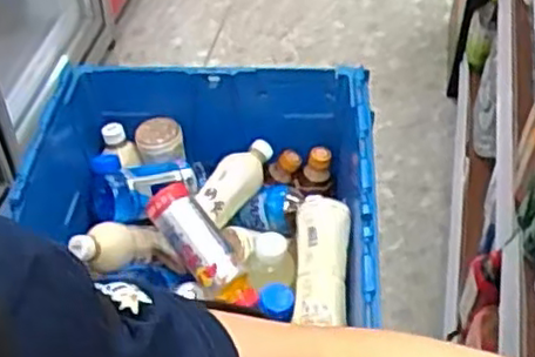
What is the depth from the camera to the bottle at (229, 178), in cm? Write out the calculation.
Edge pixels: (269, 144), (205, 212)
Real size across the line of sight ≈ 12.9 cm
Size in the image = sqrt((269 - 205)^2 + (212 - 144)^2) = 93 px
Focal length ≈ 790 px
Distance = focal length * real size / size in the image = 790 * 12.9 / 93 = 109.6 cm
